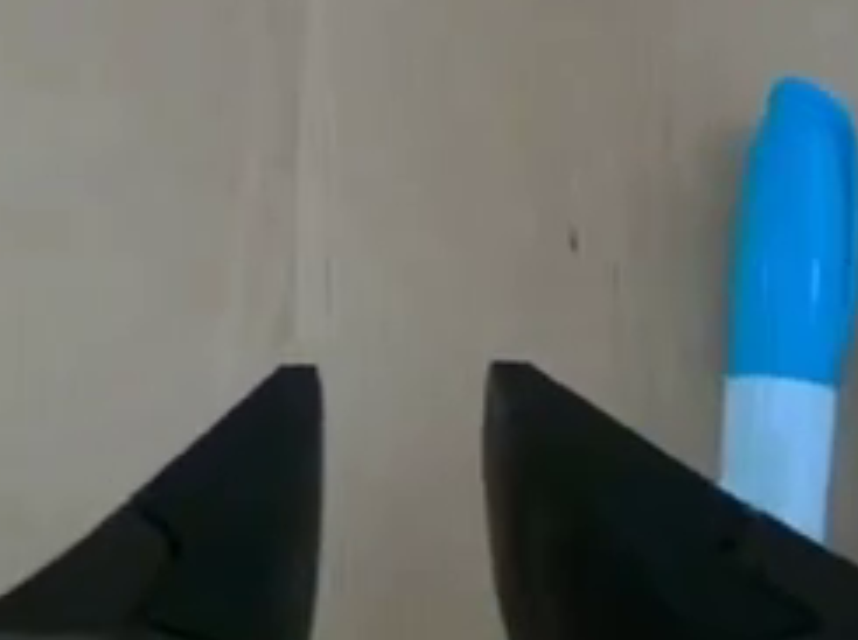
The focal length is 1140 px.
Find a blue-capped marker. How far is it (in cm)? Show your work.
Position in the image: (796, 253)
Edges: (734, 303), (856, 313)
Apparent span = sqrt((856 - 734)**2 + (313 - 303)**2) = 122 px
Actual span ~ 1.4 cm
Depth = focal length * actual span / apparent span = 1140 * 1.4 / 122 = 13.1 cm
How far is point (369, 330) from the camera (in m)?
0.15
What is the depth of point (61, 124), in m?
0.17
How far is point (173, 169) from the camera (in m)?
0.16
